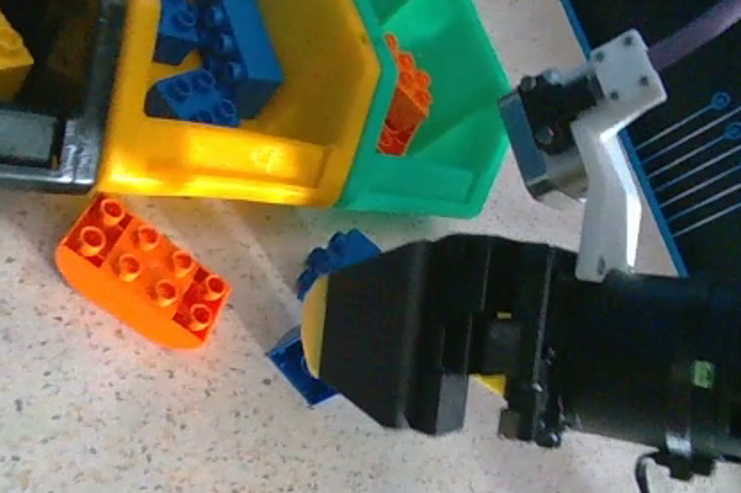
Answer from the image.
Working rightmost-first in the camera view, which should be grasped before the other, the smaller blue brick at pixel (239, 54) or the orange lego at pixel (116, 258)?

The smaller blue brick

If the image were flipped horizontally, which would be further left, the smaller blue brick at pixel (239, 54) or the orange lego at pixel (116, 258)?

The smaller blue brick

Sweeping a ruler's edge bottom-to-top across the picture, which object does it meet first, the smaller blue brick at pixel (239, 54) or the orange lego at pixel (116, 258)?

The orange lego

